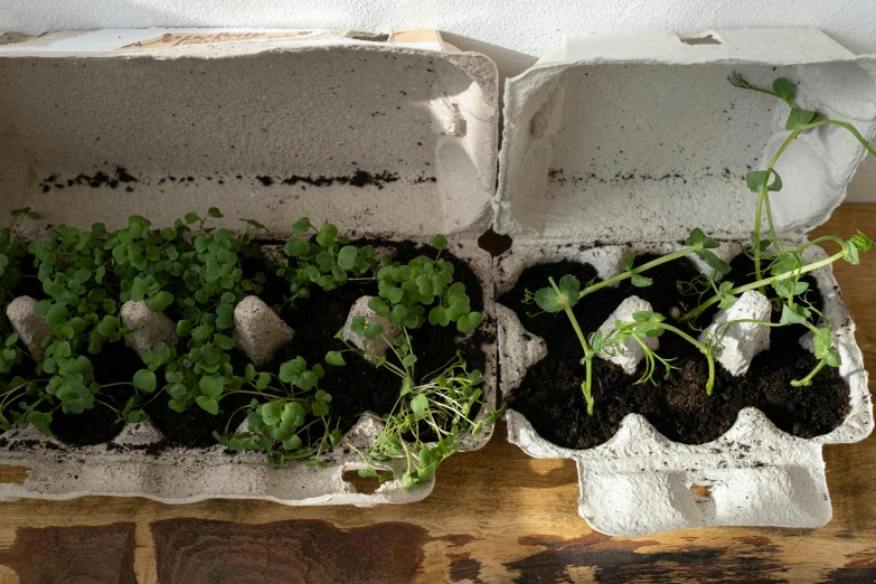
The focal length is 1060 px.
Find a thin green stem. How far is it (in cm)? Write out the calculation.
Location: (763, 282)
Edges: (678, 320), (844, 253)
Size in the image = √((844 − 678)² + (320 − 253)²) = 179 px
Actual size ≈ 7.5 cm
Distance from the camera = focal length × actual size ÷ size in the image = 1060 × 7.5 ÷ 179 = 44.4 cm
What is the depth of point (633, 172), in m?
0.49
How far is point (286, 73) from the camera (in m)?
0.45
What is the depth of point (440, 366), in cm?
44.1
